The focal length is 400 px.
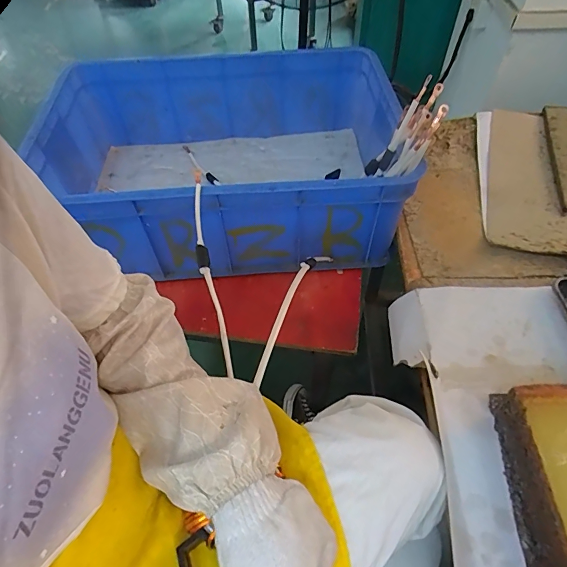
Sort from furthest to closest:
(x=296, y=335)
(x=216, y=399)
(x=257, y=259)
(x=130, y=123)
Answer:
(x=130, y=123)
(x=257, y=259)
(x=296, y=335)
(x=216, y=399)

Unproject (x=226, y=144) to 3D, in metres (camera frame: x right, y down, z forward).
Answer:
(-0.133, -0.325, 0.930)

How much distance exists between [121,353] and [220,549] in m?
0.19

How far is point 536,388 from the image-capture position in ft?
1.38

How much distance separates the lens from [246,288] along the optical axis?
0.67m

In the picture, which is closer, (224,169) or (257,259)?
(257,259)

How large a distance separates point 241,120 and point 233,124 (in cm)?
2.1

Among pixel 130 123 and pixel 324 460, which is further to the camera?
pixel 130 123

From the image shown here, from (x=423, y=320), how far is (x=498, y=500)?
22.7 cm

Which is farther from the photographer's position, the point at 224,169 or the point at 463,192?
the point at 224,169

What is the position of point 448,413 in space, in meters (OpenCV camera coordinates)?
(0.196, 0.154, 0.474)

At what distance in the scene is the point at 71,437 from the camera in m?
0.25

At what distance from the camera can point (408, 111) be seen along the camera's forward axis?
0.59 m

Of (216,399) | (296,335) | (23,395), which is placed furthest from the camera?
(296,335)

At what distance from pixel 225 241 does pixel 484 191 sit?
497 mm

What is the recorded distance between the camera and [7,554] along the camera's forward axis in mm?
211

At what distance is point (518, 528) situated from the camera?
40.3 cm

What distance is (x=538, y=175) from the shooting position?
29.91 inches

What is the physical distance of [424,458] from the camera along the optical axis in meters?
0.39

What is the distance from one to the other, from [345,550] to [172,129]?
0.87m

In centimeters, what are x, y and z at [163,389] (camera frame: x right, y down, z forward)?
(-10.3, 9.1, 34.0)

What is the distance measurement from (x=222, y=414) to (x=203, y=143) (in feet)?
2.43

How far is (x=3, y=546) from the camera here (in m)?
0.21
